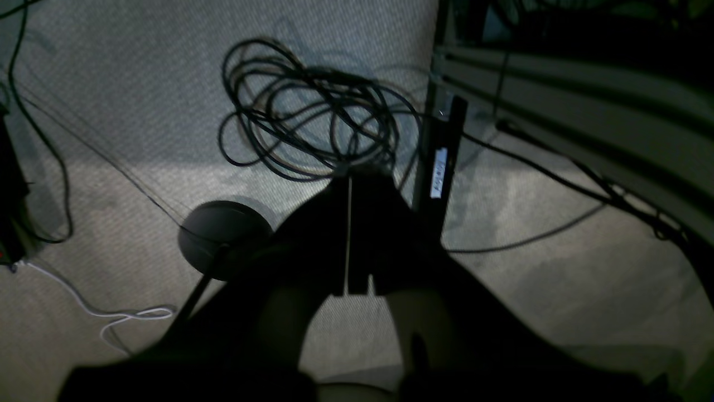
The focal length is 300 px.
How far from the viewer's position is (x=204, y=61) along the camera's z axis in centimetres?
15.3

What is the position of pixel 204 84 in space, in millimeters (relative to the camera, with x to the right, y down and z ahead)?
(-83, -63, 158)

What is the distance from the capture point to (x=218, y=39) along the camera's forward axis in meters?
0.149

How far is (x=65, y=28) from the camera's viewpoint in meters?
0.147

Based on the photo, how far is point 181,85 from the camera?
0.520ft

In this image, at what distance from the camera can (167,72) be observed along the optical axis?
0.512ft

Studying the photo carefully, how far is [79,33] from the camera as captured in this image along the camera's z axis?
0.485ft

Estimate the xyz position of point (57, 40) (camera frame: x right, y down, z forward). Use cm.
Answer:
(-15.4, -8.2, 14.9)

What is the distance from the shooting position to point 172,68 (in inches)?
6.11

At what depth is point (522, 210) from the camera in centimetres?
20.3

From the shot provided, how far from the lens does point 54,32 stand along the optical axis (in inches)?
5.80

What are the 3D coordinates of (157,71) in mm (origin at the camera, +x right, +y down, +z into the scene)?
(-106, -69, 156)
